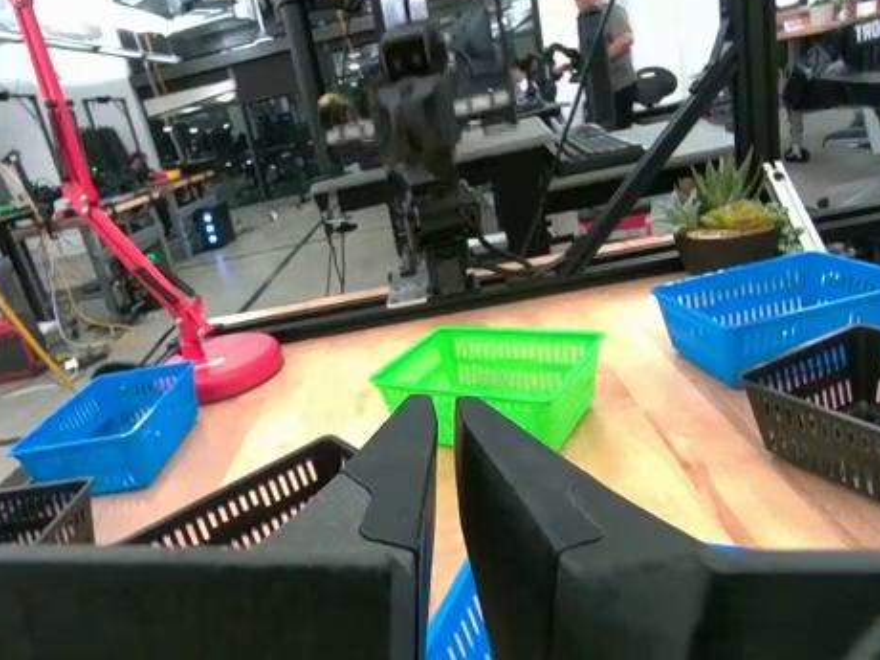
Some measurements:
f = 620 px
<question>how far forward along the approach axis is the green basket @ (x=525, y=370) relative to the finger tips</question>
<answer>36.9 cm.</answer>
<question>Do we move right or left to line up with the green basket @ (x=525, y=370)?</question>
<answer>Right.</answer>
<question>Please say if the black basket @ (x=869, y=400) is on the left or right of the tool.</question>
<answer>Right.</answer>
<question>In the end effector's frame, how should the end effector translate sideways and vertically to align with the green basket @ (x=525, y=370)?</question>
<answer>10.4 cm to the right, 15.6 cm down.</answer>
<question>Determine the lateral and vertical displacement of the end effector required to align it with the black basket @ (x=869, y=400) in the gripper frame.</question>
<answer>30.3 cm to the right, 12.8 cm down.</answer>
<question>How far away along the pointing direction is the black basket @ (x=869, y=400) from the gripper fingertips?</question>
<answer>26.1 cm.</answer>
